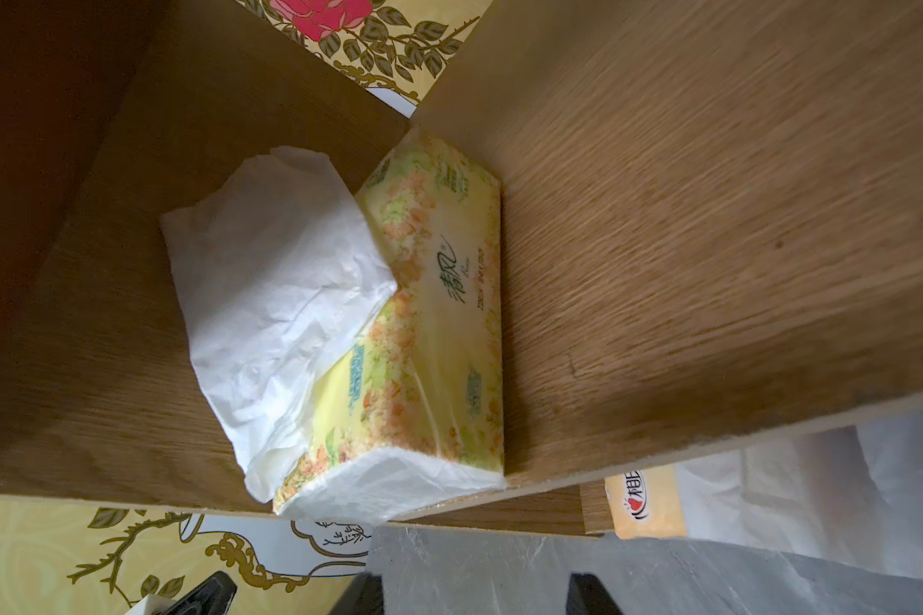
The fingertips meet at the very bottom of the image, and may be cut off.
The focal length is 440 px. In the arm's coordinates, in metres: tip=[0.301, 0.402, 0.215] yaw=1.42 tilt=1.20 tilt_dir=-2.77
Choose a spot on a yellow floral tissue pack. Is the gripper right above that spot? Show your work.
Yellow floral tissue pack: pixel (408, 441)
Spot straight below the gripper: (809, 596)
Offset right in the picture ≈ -0.015 m
Offset up in the picture ≈ 0.034 m
Picture right, in the arm's axes = (cos(yaw), sin(yaw)) = (cos(1.42), sin(1.42)) = (0.150, 0.989)
Picture up, in the arm's axes = (-sin(yaw), cos(yaw)) = (-0.989, 0.150)
Move = offset right * picture right + offset up * picture up = -0.015 * (0.150, 0.989) + 0.034 * (-0.989, 0.150) = (-0.036, -0.010) m
Target = tip + move = (0.301, 0.402) + (-0.036, -0.010) = (0.265, 0.392) m
Length of the move = sqrt((-0.036)^2 + (-0.010)^2) = 0.037 m
Lined up (within 0.02 m)? 0.037 >= 0.02, so no
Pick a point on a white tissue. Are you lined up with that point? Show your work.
White tissue: pixel (282, 277)
Spot straight below the gripper: (809, 596)
Offset right in the picture ≈ -0.060 m
Offset up in the picture ≈ 0.095 m
Picture right, in the arm's axes = (cos(yaw), sin(yaw)) = (cos(1.42), sin(1.42)) = (0.150, 0.989)
Picture up, in the arm's axes = (-sin(yaw), cos(yaw)) = (-0.989, 0.150)
Move = offset right * picture right + offset up * picture up = -0.060 * (0.150, 0.989) + 0.095 * (-0.989, 0.150) = (-0.103, -0.045) m
Target = tip + move = (0.301, 0.402) + (-0.103, -0.045) = (0.198, 0.357) m
Length of the move = sqrt((-0.103)^2 + (-0.045)^2) = 0.112 m
Lined up (within 0.02 m)? 0.112 >= 0.02, so no
